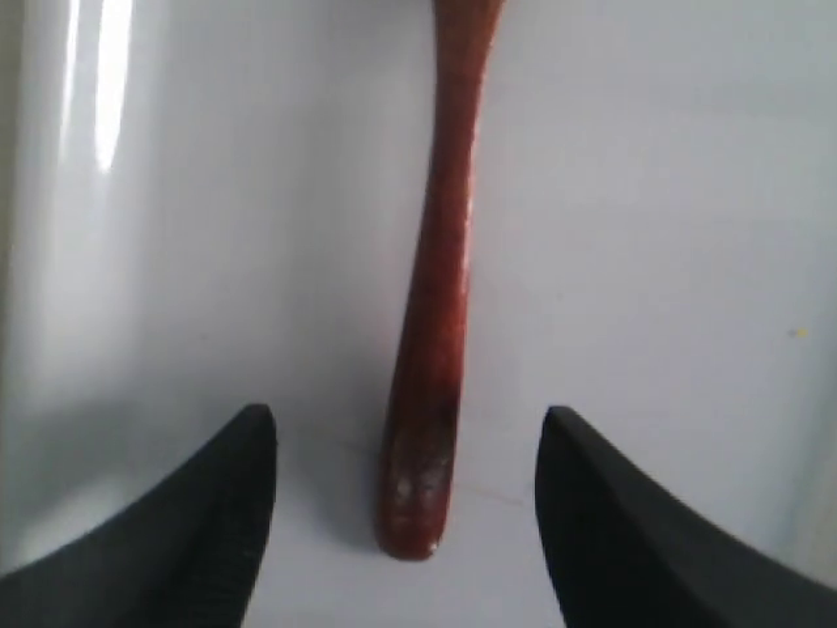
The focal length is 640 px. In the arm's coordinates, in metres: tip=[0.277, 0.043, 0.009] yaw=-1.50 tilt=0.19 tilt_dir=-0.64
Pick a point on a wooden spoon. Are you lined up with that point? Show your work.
Wooden spoon: pixel (423, 415)
Going straight down, the gripper lands at: (405, 432)
Gap right in the picture ≈ 0.004 m
Gap up in the picture ≈ 0.004 m
Picture right, in the arm's axes = (cos(yaw), sin(yaw)) = (cos(-1.50), sin(-1.50)) = (0.071, -0.997)
Picture up, in the arm's axes = (-sin(yaw), cos(yaw)) = (0.997, 0.071)
Move = gap right * picture right + gap up * picture up = 0.004 * (0.071, -0.997) + 0.004 * (0.997, 0.071) = (0.004, -0.004) m
Target = tip + move = (0.277, 0.043) + (0.004, -0.004) = (0.281, 0.039) m
Distance to move = sqrt(0.004^2 + (-0.004)^2) = 0.006 m
Lined up (within 0.02 m)? 0.006 < 0.02, so yes
